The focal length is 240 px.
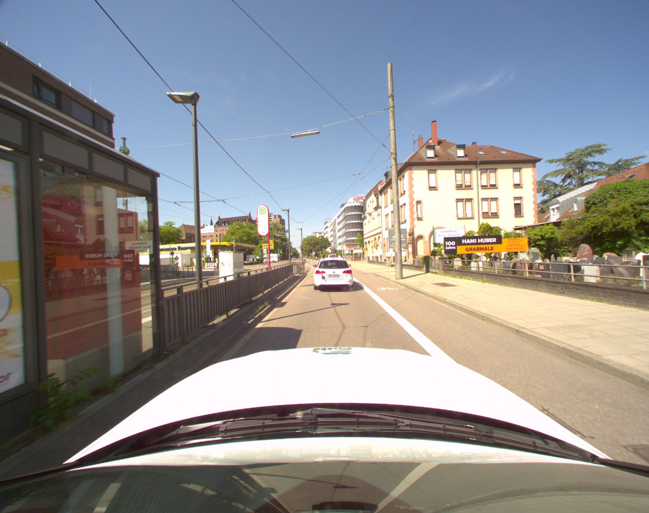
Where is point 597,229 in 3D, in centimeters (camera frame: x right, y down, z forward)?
(1541, -145, 1393)

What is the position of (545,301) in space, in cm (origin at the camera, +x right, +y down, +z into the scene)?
(553, 116, 621)

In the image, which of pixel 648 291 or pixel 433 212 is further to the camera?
pixel 433 212

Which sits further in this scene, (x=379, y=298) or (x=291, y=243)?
(x=291, y=243)

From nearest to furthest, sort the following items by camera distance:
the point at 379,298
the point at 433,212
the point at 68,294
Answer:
the point at 68,294 → the point at 379,298 → the point at 433,212

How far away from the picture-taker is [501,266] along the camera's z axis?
11.1 m

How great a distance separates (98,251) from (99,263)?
14cm

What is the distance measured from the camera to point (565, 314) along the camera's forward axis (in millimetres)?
5083

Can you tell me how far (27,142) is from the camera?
1.99m

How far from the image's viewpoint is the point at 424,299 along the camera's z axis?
315 inches

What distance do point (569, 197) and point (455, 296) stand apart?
49.1 metres

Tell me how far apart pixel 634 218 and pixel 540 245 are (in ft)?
13.2

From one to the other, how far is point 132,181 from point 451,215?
30184mm

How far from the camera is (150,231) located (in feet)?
11.4

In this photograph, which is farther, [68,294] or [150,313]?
[150,313]

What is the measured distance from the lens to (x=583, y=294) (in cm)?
633

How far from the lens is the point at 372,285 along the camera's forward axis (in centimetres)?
1166

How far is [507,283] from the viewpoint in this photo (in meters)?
9.01

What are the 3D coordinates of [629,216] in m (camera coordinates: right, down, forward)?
(16.67, -2.10, 13.48)

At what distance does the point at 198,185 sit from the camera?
16.4 ft

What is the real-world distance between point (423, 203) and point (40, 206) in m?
28.3

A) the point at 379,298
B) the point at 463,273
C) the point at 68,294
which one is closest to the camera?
the point at 68,294

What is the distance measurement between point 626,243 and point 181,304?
21399 millimetres
